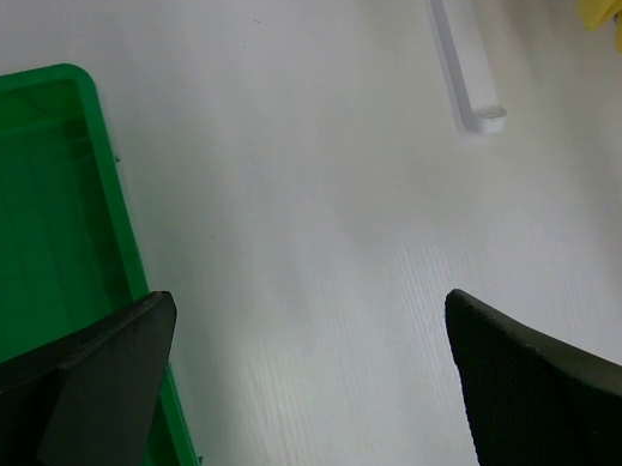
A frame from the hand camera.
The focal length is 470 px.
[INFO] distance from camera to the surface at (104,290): 14.6 in
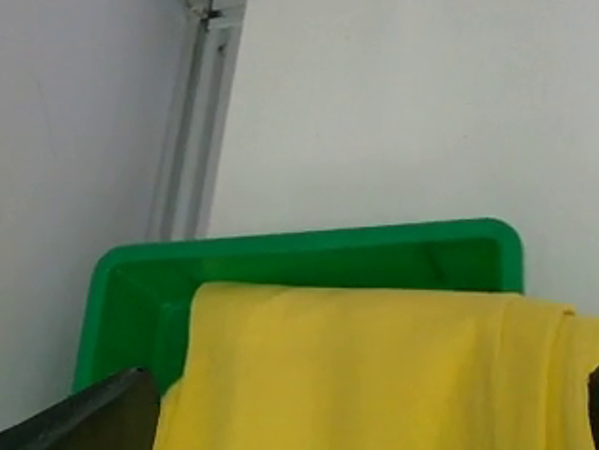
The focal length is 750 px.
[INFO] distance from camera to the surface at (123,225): 21.2 in
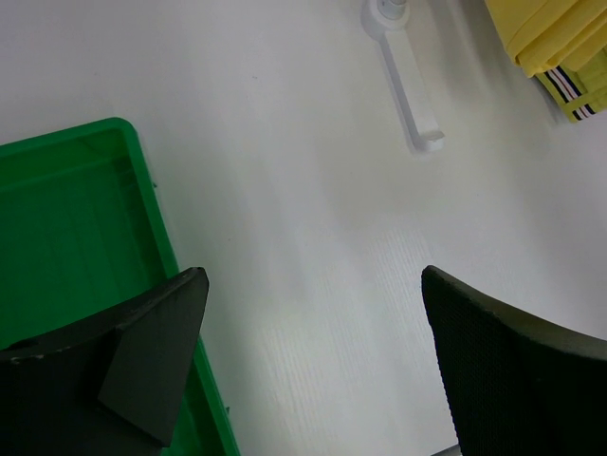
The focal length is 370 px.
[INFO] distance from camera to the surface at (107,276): 15.2 in
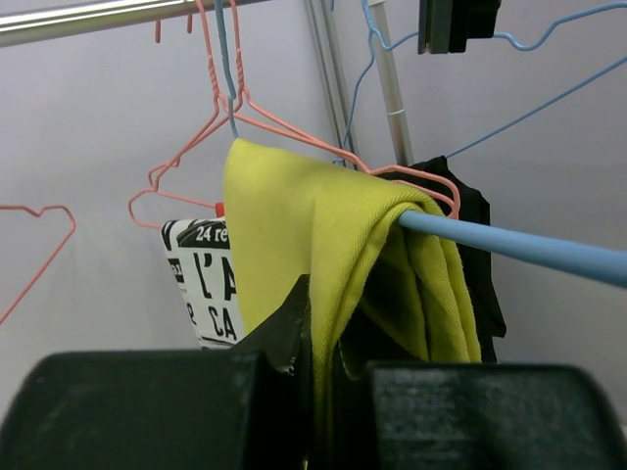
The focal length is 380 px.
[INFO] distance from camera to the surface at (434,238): 3.8 in
